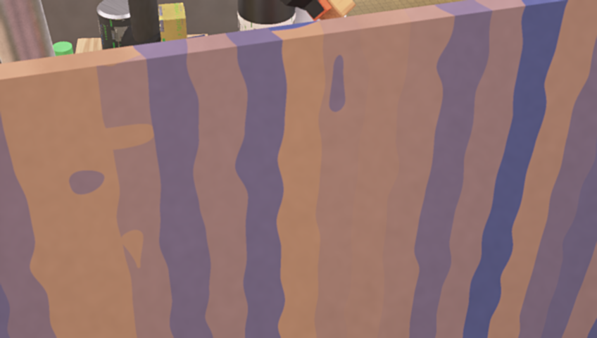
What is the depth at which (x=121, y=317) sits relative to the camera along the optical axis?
0.747 m

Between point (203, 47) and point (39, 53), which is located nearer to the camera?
point (203, 47)

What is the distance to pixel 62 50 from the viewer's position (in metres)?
1.332

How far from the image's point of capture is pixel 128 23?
4.629 ft

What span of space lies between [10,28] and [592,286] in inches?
25.57

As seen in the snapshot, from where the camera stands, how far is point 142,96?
61.8cm

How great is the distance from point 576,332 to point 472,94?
39.7 centimetres

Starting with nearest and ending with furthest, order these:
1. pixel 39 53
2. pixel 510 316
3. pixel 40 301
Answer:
pixel 40 301 → pixel 39 53 → pixel 510 316

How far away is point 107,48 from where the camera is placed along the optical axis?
4.734 ft

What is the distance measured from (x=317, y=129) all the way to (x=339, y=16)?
0.920 ft

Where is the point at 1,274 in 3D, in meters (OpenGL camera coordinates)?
(-0.231, -0.082, -0.679)

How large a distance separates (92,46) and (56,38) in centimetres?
21.0

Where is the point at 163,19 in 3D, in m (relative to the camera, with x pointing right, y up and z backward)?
(-0.185, 0.206, -1.202)

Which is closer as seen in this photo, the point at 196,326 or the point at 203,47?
the point at 203,47

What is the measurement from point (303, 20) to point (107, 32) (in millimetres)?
328

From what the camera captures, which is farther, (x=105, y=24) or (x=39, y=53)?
(x=105, y=24)

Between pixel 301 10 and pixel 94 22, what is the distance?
0.555 m

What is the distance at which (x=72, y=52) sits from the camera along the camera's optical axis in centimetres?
134.4

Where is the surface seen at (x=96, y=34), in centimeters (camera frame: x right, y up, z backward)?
(-40.0, 26.7, -173.1)

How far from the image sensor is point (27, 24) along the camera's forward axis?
832 mm

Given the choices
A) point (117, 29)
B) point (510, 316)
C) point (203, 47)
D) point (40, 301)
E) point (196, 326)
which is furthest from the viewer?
point (117, 29)

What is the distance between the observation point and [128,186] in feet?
2.178

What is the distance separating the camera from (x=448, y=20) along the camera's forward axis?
65.8 centimetres
